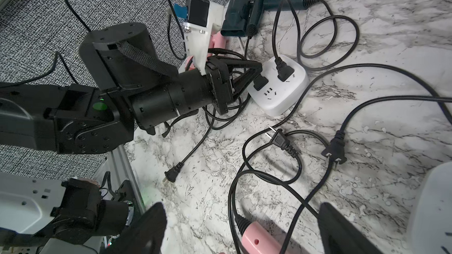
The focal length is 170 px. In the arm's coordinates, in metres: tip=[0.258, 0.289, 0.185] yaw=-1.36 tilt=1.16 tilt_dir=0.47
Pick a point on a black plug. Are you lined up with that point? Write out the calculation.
Black plug: pixel (333, 151)
Going straight down, the gripper lands at: (316, 236)
Gap right in the image ≈ 0.046 m
Gap up in the image ≈ 0.084 m
Image right, in the arm's axes = (cos(yaw), sin(yaw)) = (cos(-1.36), sin(-1.36)) = (0.209, -0.978)
Image up, in the arm's axes = (-sin(yaw), cos(yaw)) = (0.978, 0.209)
Move = gap right * image right + gap up * image up = 0.046 * (0.209, -0.978) + 0.084 * (0.978, 0.209) = (0.092, -0.027) m
Target = tip + move = (0.258, 0.289) + (0.092, -0.027) = (0.350, 0.262) m
Length of the move = sqrt(0.092^2 + (-0.027)^2) = 0.096 m
Lined up (within 0.02 m)? 0.096 >= 0.02, so no
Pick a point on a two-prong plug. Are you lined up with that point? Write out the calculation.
Two-prong plug: pixel (279, 140)
Going straight down, the gripper lands at: (316, 236)
Gap right in the image ≈ -0.024 m
Gap up in the image ≈ 0.120 m
Image right, in the arm's axes = (cos(yaw), sin(yaw)) = (cos(-1.36), sin(-1.36)) = (0.209, -0.978)
Image up, in the arm's axes = (-sin(yaw), cos(yaw)) = (0.978, 0.209)
Move = gap right * image right + gap up * image up = -0.024 * (0.209, -0.978) + 0.120 * (0.978, 0.209) = (0.112, 0.049) m
Target = tip + move = (0.258, 0.289) + (0.112, 0.049) = (0.370, 0.338) m
Length of the move = sqrt(0.112^2 + 0.049^2) = 0.122 m
Lined up (within 0.02 m)? 0.122 >= 0.02, so no
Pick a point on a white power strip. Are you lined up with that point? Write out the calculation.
White power strip: pixel (279, 94)
Going straight down, the gripper lands at: (316, 236)
Gap right in the image ≈ -0.010 m
Gap up in the image ≈ 0.192 m
Image right, in the arm's axes = (cos(yaw), sin(yaw)) = (cos(-1.36), sin(-1.36)) = (0.209, -0.978)
Image up, in the arm's axes = (-sin(yaw), cos(yaw)) = (0.978, 0.209)
Move = gap right * image right + gap up * image up = -0.010 * (0.209, -0.978) + 0.192 * (0.978, 0.209) = (0.186, 0.050) m
Target = tip + move = (0.258, 0.289) + (0.186, 0.050) = (0.444, 0.339) m
Length of the move = sqrt(0.186^2 + 0.050^2) = 0.193 m
Lined up (within 0.02 m)? 0.193 >= 0.02, so no
